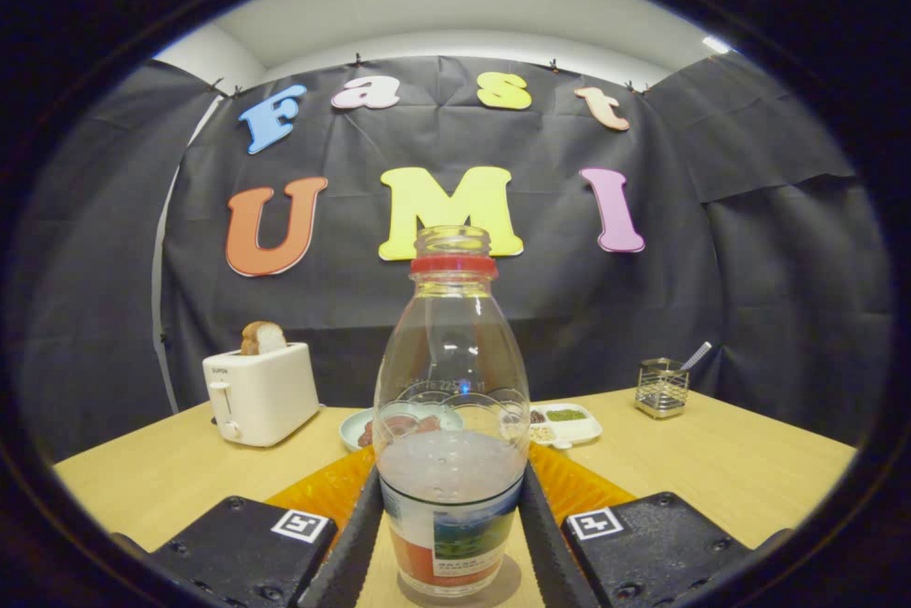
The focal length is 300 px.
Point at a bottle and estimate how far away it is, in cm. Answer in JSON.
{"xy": [450, 392], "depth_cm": 9.2}
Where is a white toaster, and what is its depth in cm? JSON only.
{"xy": [260, 385], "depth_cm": 38.0}
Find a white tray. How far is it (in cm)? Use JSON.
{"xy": [574, 431], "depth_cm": 40.1}
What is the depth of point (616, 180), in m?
0.70
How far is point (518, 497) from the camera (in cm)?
10.1
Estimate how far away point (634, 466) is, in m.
0.29
